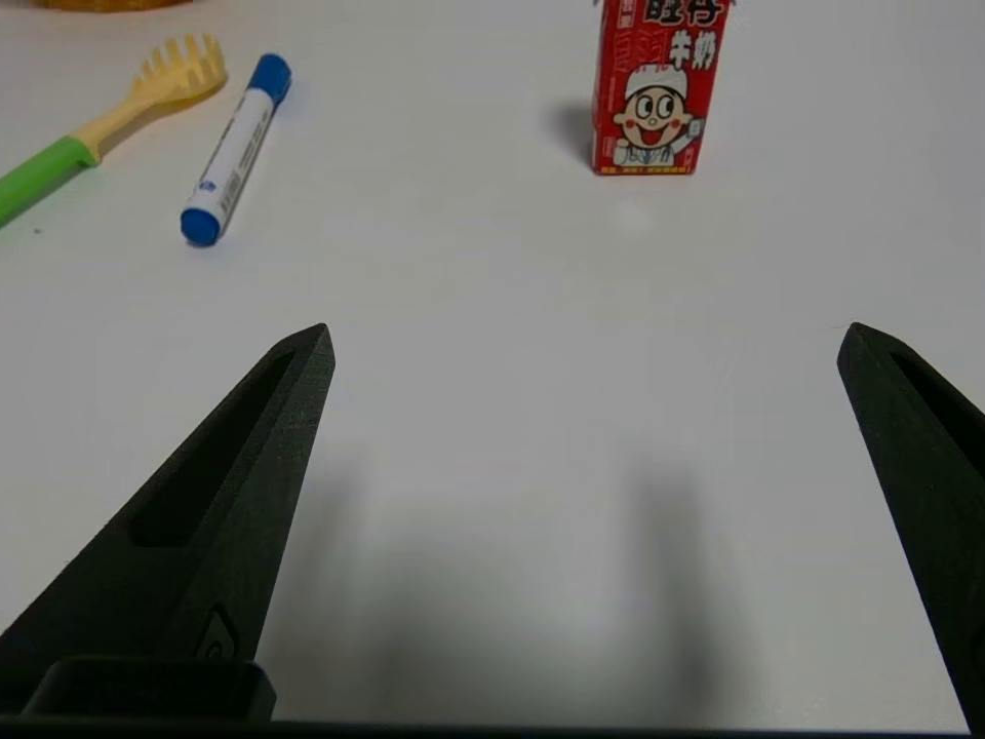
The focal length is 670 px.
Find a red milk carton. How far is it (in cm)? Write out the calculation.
Location: (660, 44)
Edges: (596, 80), (712, 92)
Apparent size = √((712 − 596)² + (92 − 80)²) = 117 px
Real size ≈ 4.9 cm
Depth = focal length × real size ÷ apparent size = 670 × 4.9 ÷ 117 = 28.1 cm
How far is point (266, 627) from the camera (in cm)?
18.0
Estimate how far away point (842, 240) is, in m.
0.284
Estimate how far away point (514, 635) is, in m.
0.178
